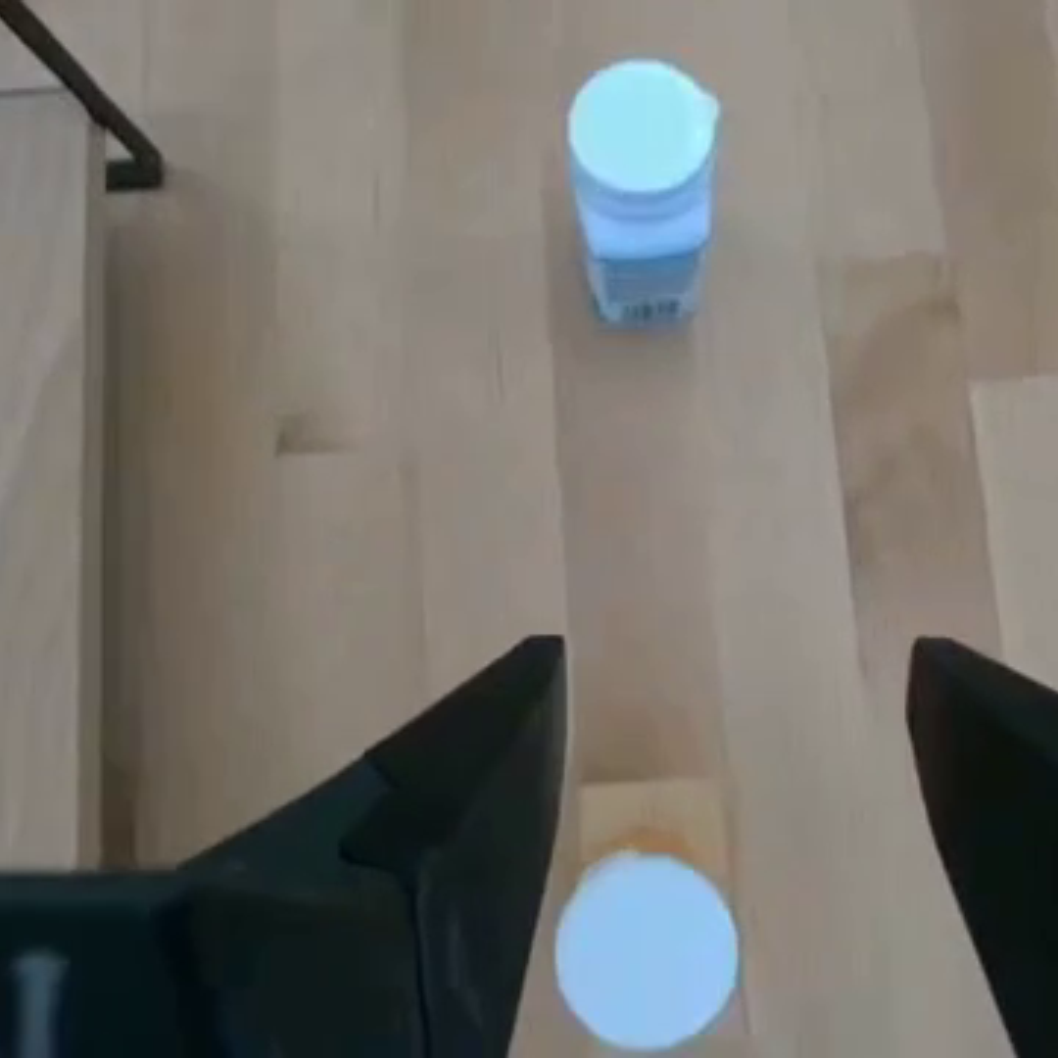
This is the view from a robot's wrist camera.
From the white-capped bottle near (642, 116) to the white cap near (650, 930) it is twenty-one centimetres.
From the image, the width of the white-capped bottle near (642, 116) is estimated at four centimetres.
